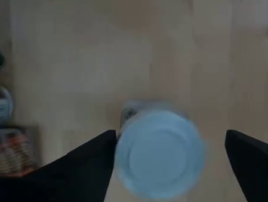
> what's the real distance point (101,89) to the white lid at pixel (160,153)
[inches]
4.6
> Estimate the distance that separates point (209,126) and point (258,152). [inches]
5.2
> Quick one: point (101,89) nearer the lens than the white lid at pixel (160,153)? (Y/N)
N
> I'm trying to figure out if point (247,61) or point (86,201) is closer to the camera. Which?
point (86,201)
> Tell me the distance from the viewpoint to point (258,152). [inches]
2.9
